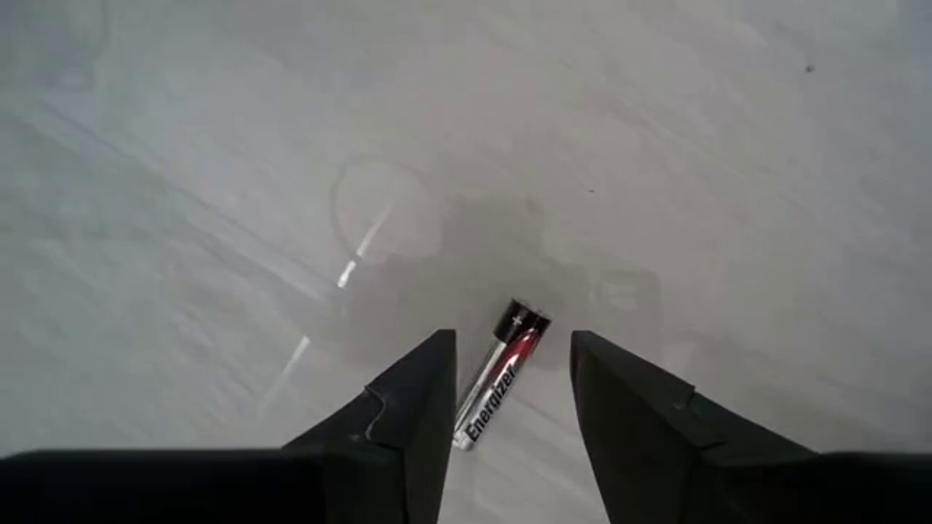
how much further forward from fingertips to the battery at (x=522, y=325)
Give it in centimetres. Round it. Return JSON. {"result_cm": 4}
